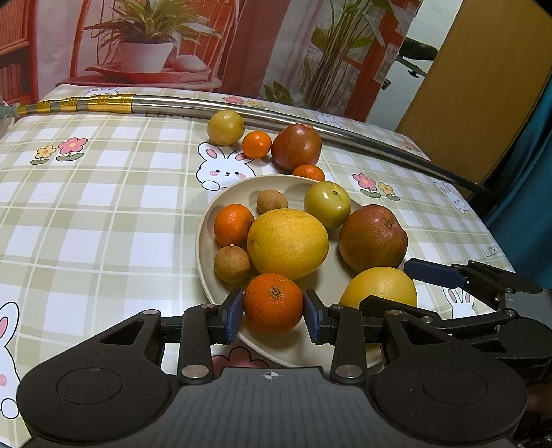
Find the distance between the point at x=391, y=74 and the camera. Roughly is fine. 34 inches
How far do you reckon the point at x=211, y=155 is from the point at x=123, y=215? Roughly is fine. 5 inches
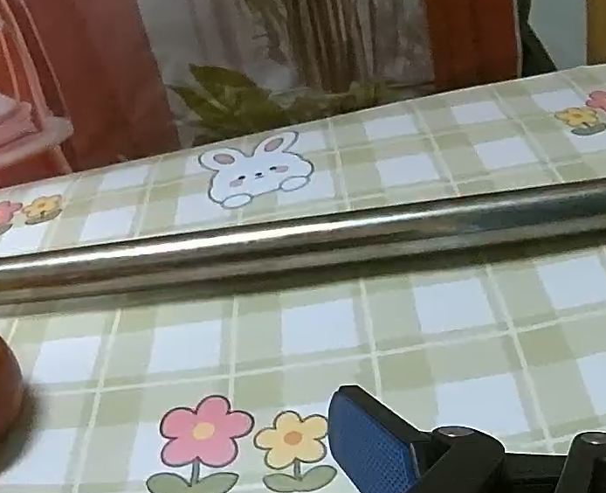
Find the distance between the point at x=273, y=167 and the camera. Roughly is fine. 18 inches
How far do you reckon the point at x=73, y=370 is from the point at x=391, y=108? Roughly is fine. 12 inches
